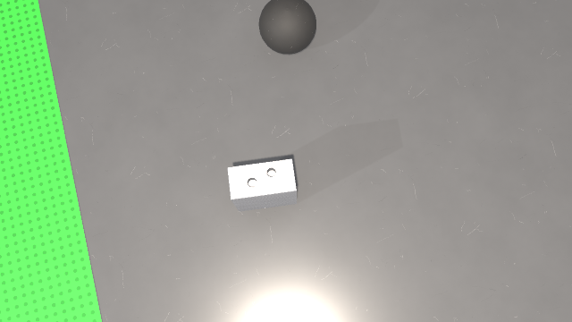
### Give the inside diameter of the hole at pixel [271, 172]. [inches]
0.4

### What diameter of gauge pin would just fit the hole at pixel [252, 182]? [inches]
0.4

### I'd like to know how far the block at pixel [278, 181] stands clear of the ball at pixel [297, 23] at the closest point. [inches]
5.4

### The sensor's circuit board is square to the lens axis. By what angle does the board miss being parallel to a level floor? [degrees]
14

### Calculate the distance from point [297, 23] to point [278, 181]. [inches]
7.1

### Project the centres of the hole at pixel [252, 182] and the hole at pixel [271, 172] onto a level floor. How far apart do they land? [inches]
0.8

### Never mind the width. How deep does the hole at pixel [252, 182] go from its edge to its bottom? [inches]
0.4

